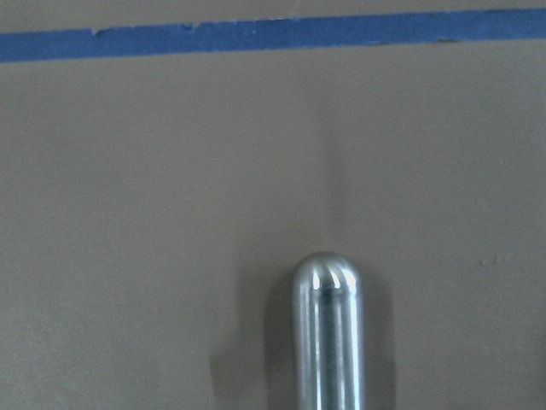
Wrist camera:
The point at (432,353) is at a depth of 153 millimeters.
The point at (277,306) is at a depth of 151 millimeters.
The point at (439,306) is at a depth of 150 millimeters.
The point at (165,269) is at a depth of 150 millimeters.
The point at (246,125) is at a depth of 142 millimeters.
The point at (49,371) is at a depth of 156 millimeters.
Judging by eye, the point at (211,101) is 141 millimeters from the camera.
